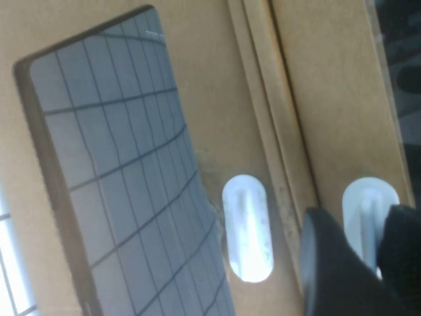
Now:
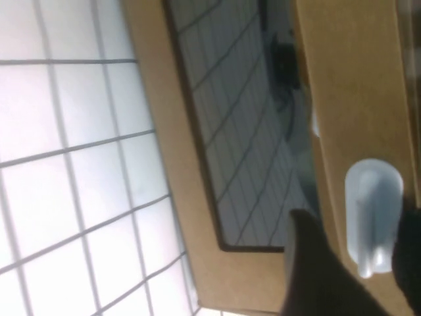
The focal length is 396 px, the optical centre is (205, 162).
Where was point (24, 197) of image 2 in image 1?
out of view
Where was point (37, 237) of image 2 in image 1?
out of view
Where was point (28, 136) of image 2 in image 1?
out of view
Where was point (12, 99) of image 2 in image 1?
out of view
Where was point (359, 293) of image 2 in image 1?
on the gripper
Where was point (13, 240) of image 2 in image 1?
out of view
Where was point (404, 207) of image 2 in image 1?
moved
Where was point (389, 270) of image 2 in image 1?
moved
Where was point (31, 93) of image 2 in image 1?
out of view
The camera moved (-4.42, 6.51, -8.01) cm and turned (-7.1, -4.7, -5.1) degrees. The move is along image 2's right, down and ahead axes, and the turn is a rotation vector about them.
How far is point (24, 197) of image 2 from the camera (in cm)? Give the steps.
Match in image 1: out of view, so can't triangulate
Depth ≈ 20.3 cm
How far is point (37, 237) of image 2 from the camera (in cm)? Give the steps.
Match in image 1: out of view, so can't triangulate
Depth ≈ 20.7 cm
